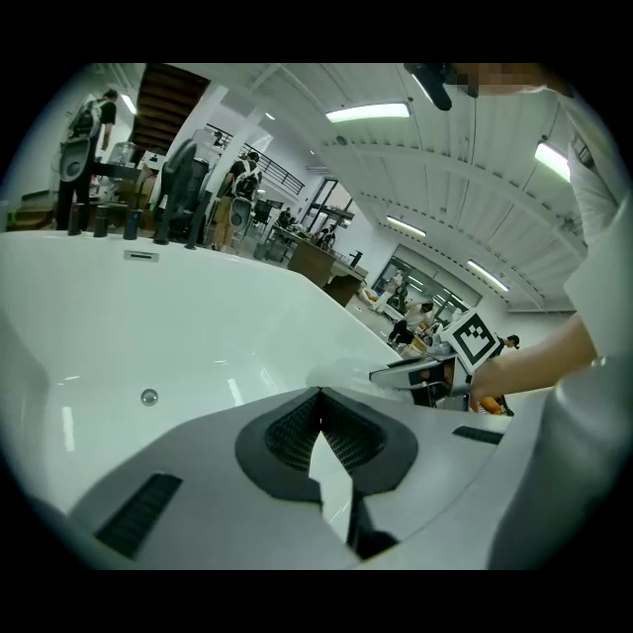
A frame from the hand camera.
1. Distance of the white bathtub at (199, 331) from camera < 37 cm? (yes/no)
No
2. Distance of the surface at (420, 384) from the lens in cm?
17.1
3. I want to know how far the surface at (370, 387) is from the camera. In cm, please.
19.5
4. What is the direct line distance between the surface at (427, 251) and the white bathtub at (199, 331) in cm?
623.3
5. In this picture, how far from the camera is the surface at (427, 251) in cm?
433.4
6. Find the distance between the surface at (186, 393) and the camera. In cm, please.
42.2
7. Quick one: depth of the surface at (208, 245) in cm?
187.2
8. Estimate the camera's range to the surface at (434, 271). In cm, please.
441.6
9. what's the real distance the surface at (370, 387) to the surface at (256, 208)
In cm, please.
475.5
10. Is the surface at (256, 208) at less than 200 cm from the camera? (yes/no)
No
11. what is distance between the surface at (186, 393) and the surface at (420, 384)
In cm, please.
71.6
